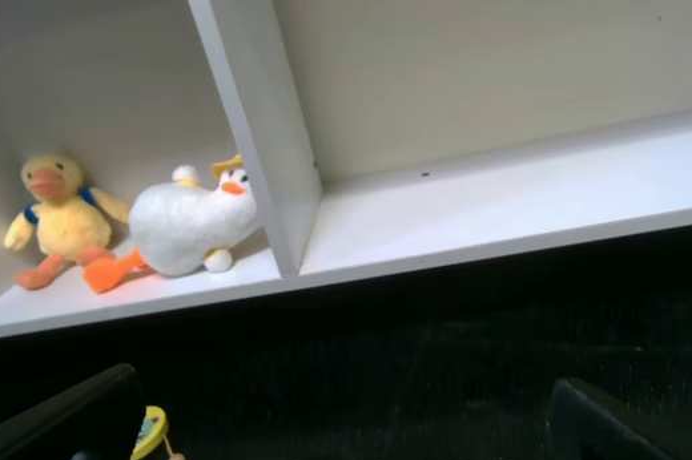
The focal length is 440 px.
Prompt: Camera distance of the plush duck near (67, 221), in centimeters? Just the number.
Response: 42.0

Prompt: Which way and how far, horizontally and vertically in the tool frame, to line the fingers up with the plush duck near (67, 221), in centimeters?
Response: left: 28.0 / down: 10.6

